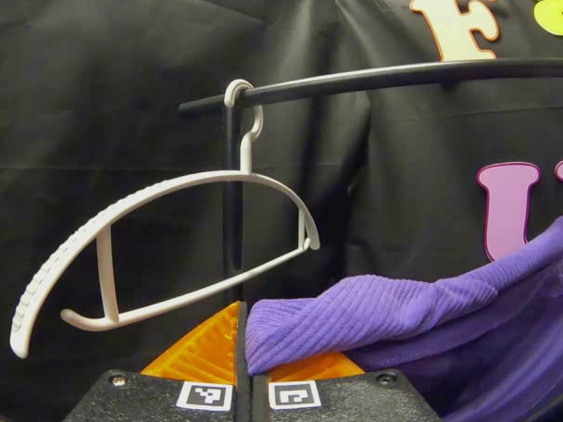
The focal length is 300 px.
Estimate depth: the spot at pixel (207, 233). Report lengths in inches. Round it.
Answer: 18 inches.
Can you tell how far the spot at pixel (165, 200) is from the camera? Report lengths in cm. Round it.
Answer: 40 centimetres.
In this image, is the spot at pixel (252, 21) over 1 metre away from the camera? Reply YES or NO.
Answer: NO.
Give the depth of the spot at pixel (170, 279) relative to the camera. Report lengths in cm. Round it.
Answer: 42 centimetres.
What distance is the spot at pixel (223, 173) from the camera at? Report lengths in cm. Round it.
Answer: 20 centimetres.
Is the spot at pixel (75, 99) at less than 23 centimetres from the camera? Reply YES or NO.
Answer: NO.
